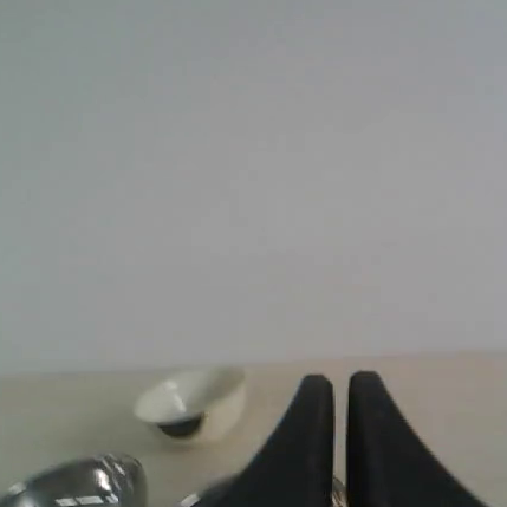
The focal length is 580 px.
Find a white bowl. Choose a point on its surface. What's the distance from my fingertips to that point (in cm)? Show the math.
Where the fingertips would meet: pixel (338, 414), depth ≈ 12.0 cm
White bowl: pixel (202, 396), depth ≈ 68.2 cm
Forward = object depth - fingertip depth = 68.2 - 12.0 = 56.2 cm
Right of the fingertips ≈ -16.1 cm
Down from the fingertips ≈ 12.7 cm
Straight-line distance = √(forward² + right² + down²) = √(56.2² + (-16.1)² + 12.7²) = 59.8 cm
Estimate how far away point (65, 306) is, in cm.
84.4
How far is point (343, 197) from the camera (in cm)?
67.3
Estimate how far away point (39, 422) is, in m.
0.784
